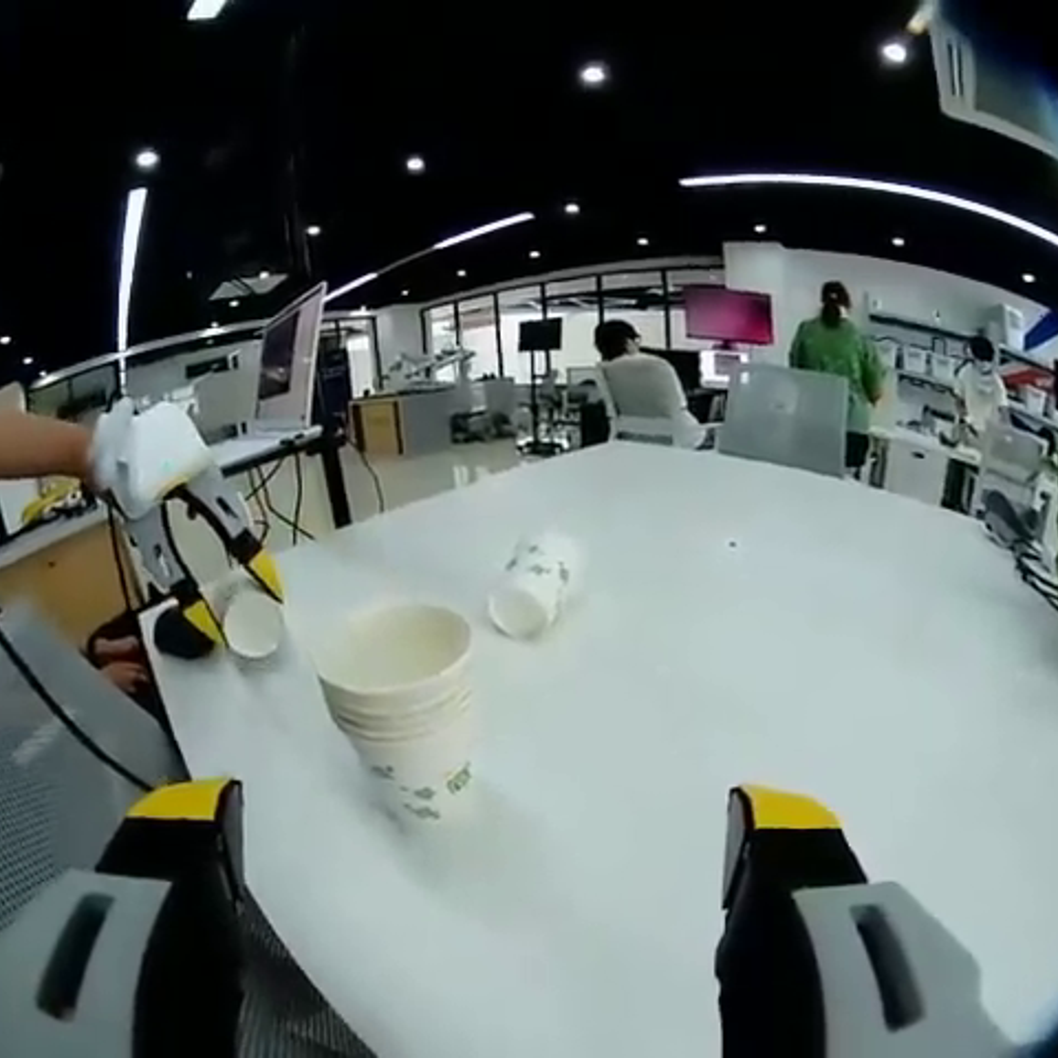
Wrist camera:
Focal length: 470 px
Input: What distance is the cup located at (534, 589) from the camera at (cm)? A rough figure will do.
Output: Approximately 37 cm.
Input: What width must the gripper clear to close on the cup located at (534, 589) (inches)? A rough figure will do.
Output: Somewhere near 2 in.
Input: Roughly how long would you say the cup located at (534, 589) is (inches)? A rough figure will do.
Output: It measures roughly 4 in.
